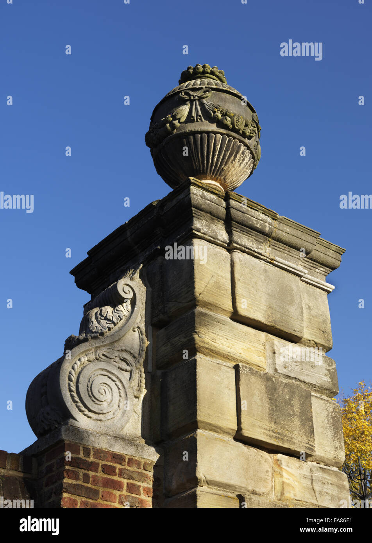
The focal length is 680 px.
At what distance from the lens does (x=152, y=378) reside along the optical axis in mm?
4285

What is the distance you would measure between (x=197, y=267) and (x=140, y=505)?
1.45m

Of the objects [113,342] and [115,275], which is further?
[115,275]

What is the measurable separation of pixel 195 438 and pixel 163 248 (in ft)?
4.61

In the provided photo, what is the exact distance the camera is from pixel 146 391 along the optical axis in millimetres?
4223

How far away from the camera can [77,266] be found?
207 inches

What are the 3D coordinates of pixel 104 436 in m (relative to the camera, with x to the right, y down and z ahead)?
(-0.46, 0.93, 3.84)

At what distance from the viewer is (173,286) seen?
4398 mm

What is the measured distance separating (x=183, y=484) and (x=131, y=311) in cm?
118

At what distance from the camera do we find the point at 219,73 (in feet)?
17.4

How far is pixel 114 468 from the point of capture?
3.79 meters

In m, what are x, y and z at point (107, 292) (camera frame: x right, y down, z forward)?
(-0.52, 0.14, 4.51)

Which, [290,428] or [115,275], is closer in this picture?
[290,428]

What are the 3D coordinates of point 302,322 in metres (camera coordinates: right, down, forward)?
(0.81, 0.35, 4.71)

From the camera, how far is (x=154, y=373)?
4305 millimetres

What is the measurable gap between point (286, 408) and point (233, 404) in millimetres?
434

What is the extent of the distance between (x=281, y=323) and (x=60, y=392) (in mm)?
1568

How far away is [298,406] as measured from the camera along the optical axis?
14.3ft

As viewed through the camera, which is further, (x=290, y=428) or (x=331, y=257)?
(x=331, y=257)

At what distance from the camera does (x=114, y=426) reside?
156 inches

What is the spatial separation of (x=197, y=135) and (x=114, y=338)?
160cm
